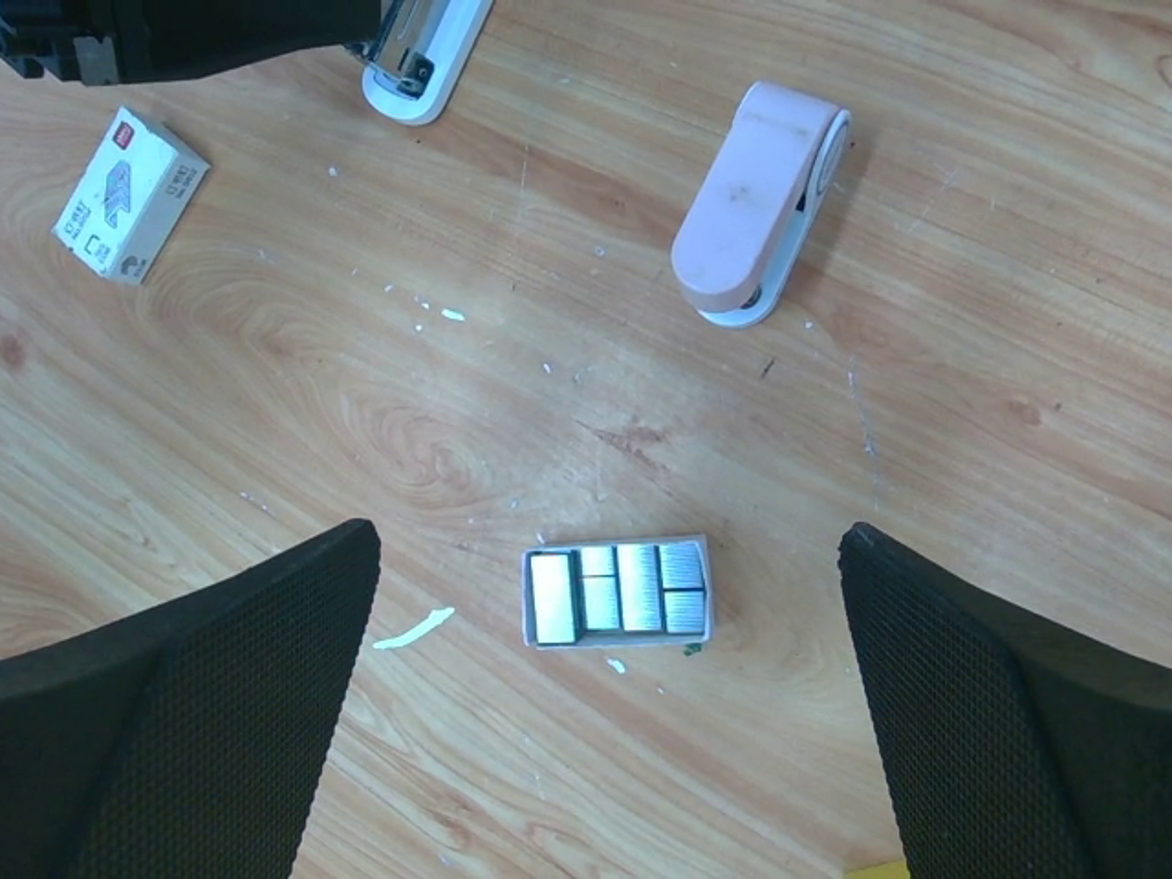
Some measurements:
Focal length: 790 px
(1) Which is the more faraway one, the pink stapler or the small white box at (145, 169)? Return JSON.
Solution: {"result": "small white box"}
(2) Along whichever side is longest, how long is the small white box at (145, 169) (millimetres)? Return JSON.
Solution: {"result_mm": 57}
